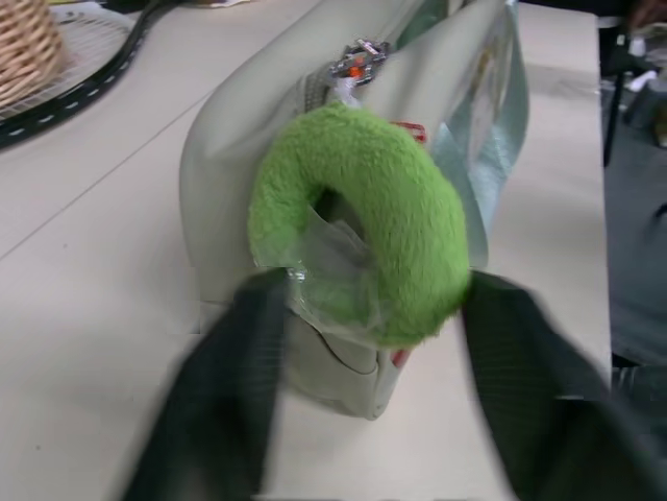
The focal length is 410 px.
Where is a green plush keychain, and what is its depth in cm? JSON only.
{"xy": [339, 148], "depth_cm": 9.5}
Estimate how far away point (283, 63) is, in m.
0.139
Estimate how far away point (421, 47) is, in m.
0.134
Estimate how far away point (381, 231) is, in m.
0.092
